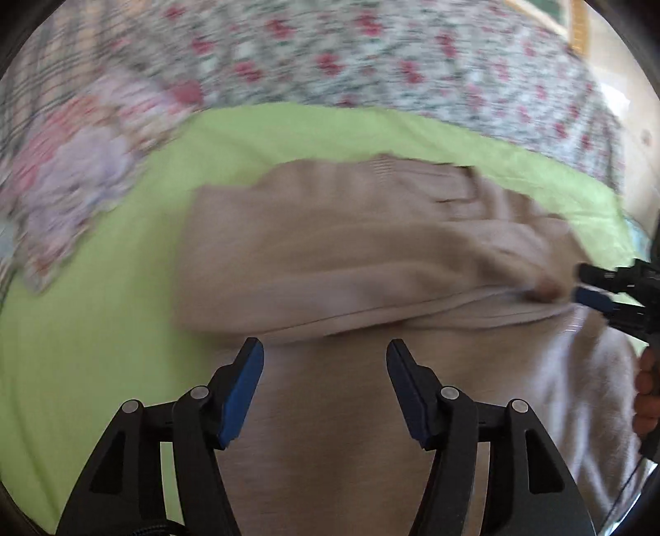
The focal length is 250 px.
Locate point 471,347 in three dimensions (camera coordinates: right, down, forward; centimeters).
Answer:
(10.6, 5.1, 15.8)

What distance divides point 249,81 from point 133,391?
0.464 m

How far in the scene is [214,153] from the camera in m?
0.300

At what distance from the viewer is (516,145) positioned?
1.215 feet

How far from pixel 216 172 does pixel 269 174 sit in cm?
9.1

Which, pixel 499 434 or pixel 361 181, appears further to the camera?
pixel 361 181

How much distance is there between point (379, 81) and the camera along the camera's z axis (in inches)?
12.94

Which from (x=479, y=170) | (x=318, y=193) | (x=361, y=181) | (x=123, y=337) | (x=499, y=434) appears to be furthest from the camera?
(x=479, y=170)

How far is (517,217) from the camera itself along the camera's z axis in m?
0.272

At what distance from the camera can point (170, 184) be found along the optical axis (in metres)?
0.269

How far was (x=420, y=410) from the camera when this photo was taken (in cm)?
6.6

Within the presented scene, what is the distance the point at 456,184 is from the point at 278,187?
9.18 inches

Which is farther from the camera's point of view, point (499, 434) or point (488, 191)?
point (488, 191)

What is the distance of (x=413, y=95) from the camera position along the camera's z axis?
1.117 ft

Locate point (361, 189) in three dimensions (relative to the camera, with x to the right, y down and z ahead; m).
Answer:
(0.038, -0.092, 0.252)

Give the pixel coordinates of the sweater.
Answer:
(351, 248)

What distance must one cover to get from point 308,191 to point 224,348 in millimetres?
156

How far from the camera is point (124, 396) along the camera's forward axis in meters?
0.121
